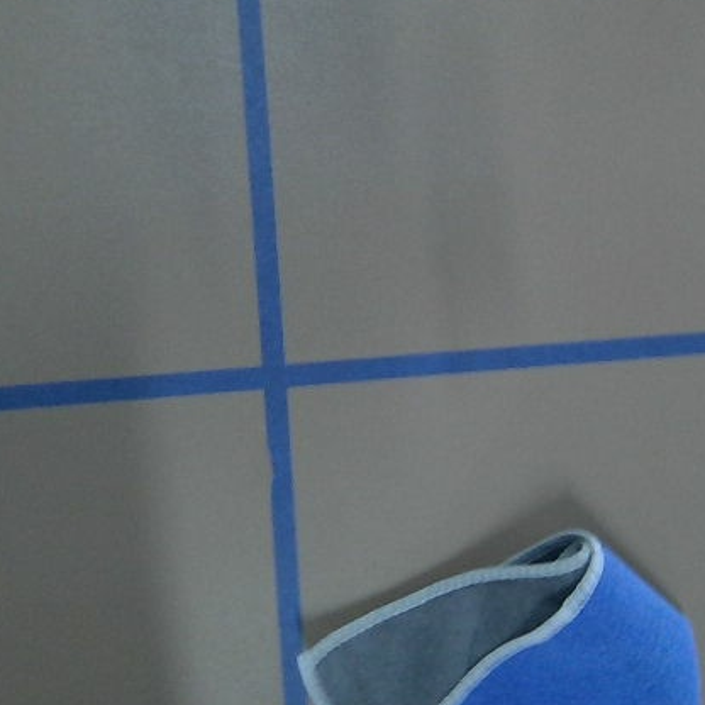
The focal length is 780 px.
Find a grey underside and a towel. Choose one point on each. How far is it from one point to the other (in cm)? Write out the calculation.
Grey underside: at (388, 675), depth ≈ 34.2 cm
Towel: at (531, 678), depth ≈ 34.0 cm
Offset in the image plane ≈ 6.2 cm
Depth offset = 34.2 - 34.0 = 0.2 cm
Total distance = sqrt(offset in the image plane^2 + depth offset^2) = sqrt(6.2^2 + 0.2^2) = 6.2 cm
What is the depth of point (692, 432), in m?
0.360
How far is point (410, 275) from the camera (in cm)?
34.7
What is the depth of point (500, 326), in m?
0.351
